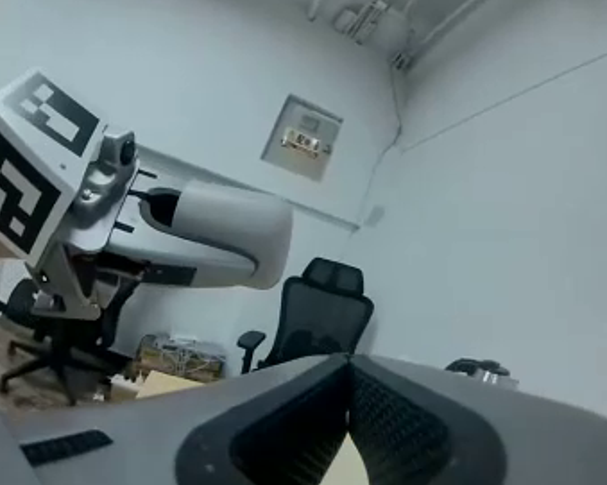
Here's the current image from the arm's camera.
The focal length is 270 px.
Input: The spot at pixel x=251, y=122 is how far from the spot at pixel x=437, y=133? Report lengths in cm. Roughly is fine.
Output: ~124 centimetres
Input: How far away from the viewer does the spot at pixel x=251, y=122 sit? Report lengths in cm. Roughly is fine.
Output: I'd say 171 centimetres.
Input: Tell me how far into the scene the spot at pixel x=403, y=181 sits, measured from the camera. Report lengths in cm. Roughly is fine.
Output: About 179 centimetres.
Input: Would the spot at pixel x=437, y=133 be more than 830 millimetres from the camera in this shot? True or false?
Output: true
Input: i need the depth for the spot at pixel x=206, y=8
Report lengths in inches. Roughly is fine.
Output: Looks like 61 inches.
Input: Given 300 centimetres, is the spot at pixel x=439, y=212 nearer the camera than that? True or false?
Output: true
